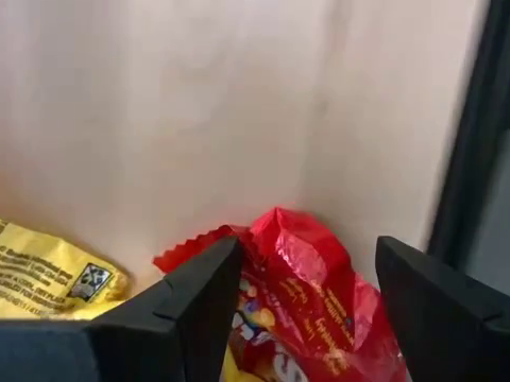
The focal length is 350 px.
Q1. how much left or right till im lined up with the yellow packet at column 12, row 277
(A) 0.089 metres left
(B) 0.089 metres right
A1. A

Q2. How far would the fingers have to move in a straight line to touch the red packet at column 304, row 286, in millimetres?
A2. 12 millimetres

